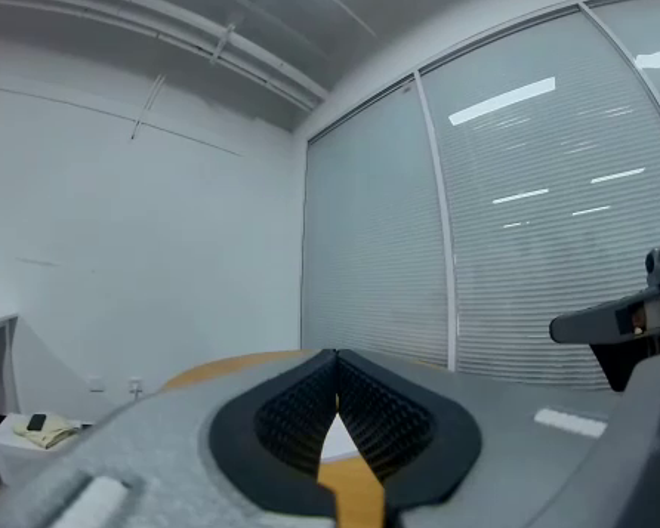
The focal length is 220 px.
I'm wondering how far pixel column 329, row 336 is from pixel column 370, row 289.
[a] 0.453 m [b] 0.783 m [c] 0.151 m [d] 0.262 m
[a] 0.453 m
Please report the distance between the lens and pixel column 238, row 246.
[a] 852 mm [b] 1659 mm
[b] 1659 mm
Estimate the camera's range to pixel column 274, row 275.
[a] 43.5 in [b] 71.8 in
[b] 71.8 in
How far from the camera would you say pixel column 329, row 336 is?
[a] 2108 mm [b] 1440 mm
[b] 1440 mm
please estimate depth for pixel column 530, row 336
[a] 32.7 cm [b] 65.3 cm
[b] 65.3 cm
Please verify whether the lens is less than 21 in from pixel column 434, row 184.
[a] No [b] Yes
[a] No
